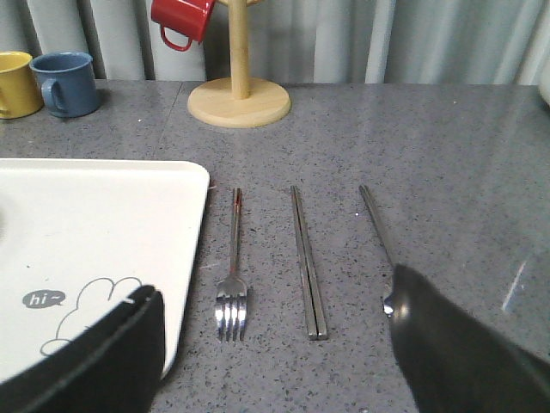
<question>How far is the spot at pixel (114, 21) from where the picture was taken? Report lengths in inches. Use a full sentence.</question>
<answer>The depth of the spot at pixel (114, 21) is 25.1 in.</answer>
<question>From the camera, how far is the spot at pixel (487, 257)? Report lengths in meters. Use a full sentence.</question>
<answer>The estimated depth of the spot at pixel (487, 257) from the camera is 0.380 m.</answer>
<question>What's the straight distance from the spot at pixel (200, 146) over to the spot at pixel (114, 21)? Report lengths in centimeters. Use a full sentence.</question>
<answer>The estimated distance from the spot at pixel (114, 21) to the spot at pixel (200, 146) is 27.4 cm.</answer>
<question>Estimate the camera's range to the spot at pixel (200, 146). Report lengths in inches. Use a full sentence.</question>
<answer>Seen from the camera, the spot at pixel (200, 146) lies at a depth of 20.5 in.</answer>
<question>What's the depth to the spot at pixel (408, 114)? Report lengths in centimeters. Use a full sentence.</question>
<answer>The spot at pixel (408, 114) appears at a camera distance of 60.1 cm.</answer>
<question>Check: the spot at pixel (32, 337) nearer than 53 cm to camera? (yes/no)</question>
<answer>Yes.</answer>
